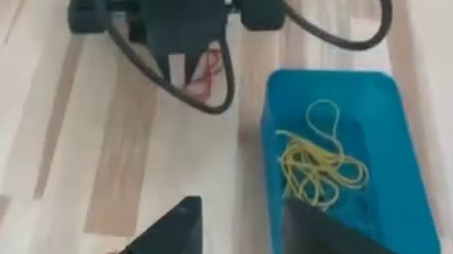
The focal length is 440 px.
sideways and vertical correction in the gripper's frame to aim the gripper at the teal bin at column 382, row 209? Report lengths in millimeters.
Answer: Right by 161 mm; down by 154 mm
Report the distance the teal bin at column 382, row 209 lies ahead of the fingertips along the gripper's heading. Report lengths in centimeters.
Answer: Roughly 27.1 cm
